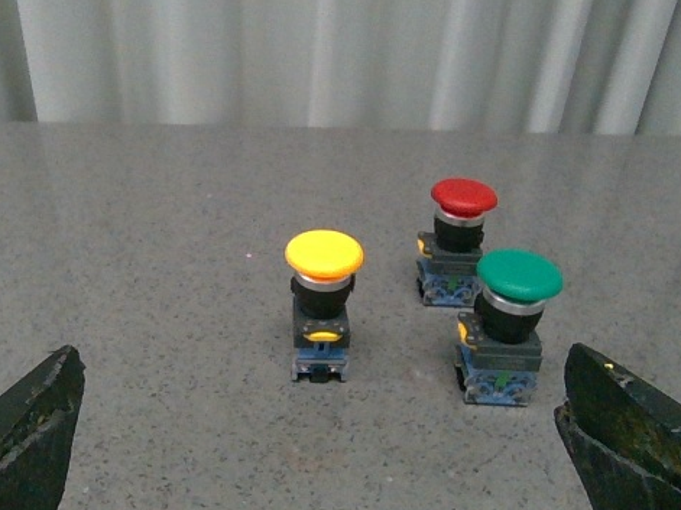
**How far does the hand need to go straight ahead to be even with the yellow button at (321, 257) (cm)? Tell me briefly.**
The approach-axis offset between the TCP and the yellow button at (321, 257) is 16.5 cm.

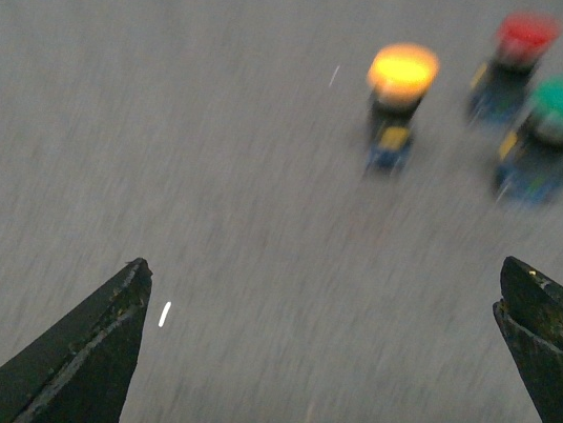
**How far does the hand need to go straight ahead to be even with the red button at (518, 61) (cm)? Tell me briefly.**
The approach-axis offset between the TCP and the red button at (518, 61) is 21.2 cm.

